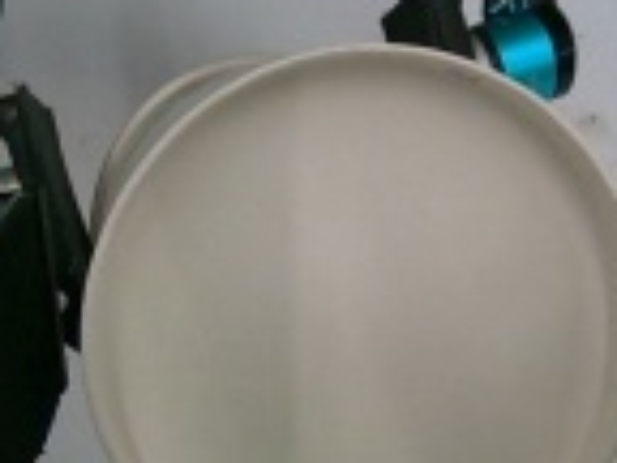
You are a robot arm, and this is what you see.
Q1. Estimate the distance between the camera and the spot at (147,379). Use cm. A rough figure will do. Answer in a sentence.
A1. The camera is separated from the spot at (147,379) by 9 centimeters.

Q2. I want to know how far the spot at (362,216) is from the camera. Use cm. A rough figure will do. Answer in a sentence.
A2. Looking through the camera, the spot at (362,216) is about 9 centimeters away.

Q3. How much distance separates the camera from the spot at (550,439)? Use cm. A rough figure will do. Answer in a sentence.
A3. Measured from the camera, the spot at (550,439) is 9 centimeters away.

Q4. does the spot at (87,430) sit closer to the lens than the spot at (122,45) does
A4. yes

